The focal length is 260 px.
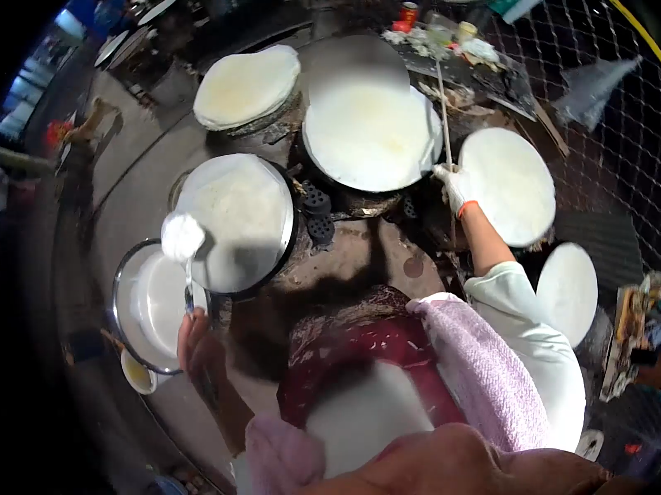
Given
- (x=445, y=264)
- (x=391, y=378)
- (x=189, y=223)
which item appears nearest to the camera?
(x=391, y=378)

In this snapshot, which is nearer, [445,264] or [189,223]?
[189,223]

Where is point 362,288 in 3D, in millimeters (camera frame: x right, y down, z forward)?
(171, 223, 1368)

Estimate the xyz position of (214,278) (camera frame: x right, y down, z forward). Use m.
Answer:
(-0.321, 0.082, 0.649)

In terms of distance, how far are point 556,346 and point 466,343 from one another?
0.377ft

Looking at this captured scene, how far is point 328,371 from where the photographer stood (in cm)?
29.8

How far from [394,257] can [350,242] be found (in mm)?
271

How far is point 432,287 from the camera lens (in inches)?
54.42

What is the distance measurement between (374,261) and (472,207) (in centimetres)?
96.2

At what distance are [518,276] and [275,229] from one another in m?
0.55

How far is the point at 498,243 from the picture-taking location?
0.40 metres

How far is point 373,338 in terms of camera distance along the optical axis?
0.32 meters

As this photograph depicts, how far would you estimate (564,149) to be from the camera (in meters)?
0.92

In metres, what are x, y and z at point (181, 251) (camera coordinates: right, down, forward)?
(-0.260, 0.003, 0.388)

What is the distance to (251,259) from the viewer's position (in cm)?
63.9

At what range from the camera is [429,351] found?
0.863 feet

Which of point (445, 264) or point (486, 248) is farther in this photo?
point (445, 264)

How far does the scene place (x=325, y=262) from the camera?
1.36 meters

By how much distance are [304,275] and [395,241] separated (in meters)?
0.54

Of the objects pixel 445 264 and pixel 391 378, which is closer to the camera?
pixel 391 378

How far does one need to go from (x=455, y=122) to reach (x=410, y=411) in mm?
941

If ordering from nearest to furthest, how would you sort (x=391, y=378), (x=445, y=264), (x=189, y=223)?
(x=391, y=378) < (x=189, y=223) < (x=445, y=264)

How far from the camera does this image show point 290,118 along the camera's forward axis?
2.833 feet
